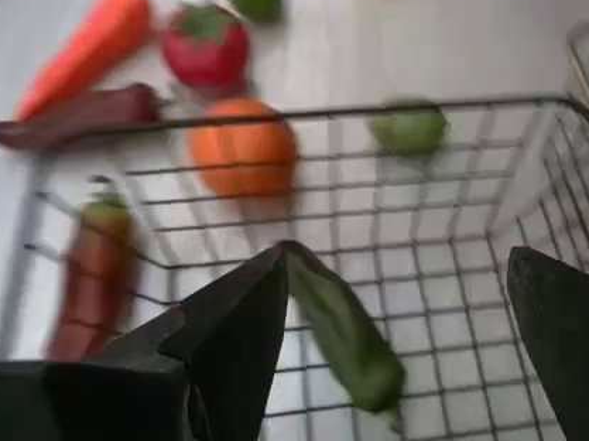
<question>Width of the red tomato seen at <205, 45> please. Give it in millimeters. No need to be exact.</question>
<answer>63 millimetres</answer>
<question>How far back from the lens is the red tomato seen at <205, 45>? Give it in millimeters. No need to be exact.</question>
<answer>333 millimetres</answer>
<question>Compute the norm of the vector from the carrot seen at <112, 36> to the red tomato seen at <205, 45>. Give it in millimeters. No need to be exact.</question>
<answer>101 millimetres</answer>
